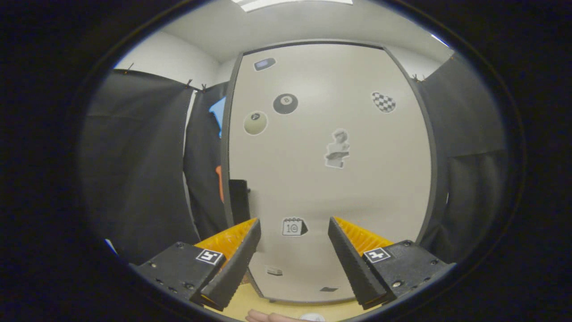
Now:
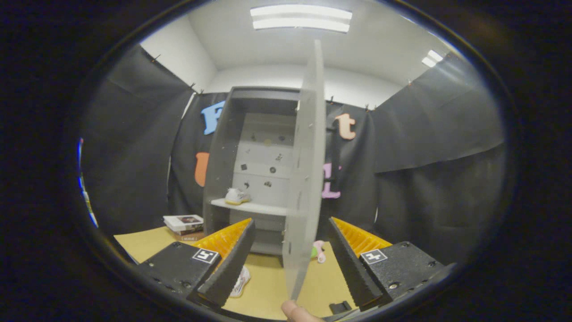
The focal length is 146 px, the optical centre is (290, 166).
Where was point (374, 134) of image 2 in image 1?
hidden
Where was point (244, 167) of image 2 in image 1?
hidden
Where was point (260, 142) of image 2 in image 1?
hidden
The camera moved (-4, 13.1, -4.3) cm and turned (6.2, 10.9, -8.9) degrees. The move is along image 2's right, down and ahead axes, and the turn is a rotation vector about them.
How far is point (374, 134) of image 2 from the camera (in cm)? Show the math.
In image 1: hidden, so can't triangulate
Estimated depth ~ 116.8 cm
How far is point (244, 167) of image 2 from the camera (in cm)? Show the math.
In image 1: hidden, so can't triangulate
Estimated depth ~ 82.0 cm
